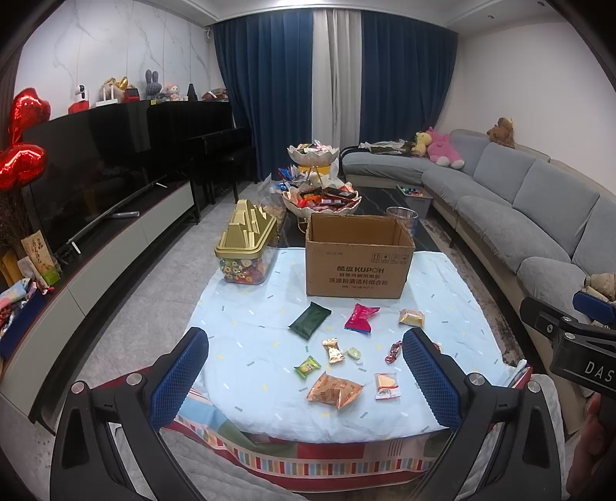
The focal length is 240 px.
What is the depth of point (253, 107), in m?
2.339
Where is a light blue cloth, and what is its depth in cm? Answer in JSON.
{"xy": [249, 378], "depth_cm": 38.2}
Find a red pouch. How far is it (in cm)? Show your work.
Location: (358, 322)
Endpoints: (356, 331), (366, 306)
Size in pixels = √((366 - 356)² + (331 - 306)²) = 27 px
Actual size ≈ 5.5 cm
Distance from the camera = focal length × actual size / size in pixels = 240 × 5.5 / 27 = 48.9 cm
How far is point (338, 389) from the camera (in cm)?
32.9
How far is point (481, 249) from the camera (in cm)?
108.5
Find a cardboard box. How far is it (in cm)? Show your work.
Location: (356, 256)
Endpoints: (305, 254), (411, 258)
Size in pixels = √((411 - 305)² + (258 - 254)²) = 106 px
Actual size ≈ 22.7 cm
Distance from the camera = focal length × actual size / size in pixels = 240 × 22.7 / 106 = 51.4 cm
